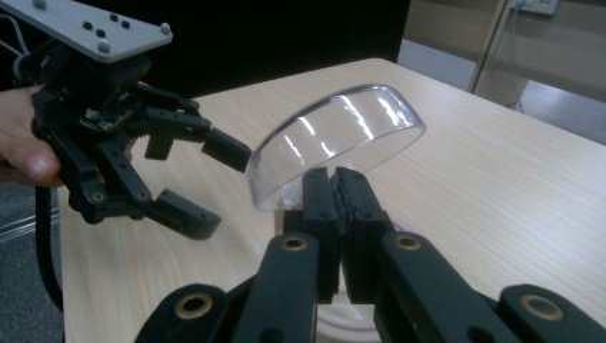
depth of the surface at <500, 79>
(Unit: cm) approximately 140.0 centimetres
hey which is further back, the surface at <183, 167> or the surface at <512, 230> the surface at <183, 167>
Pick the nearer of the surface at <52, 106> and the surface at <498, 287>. the surface at <52, 106>
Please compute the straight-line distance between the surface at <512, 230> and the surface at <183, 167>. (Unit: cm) approximately 32.6 centimetres
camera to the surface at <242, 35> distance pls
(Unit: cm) approximately 87.1 centimetres
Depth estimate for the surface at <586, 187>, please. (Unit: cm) approximately 31.0 centimetres
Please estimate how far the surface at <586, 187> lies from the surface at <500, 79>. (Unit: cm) approximately 132.9 centimetres
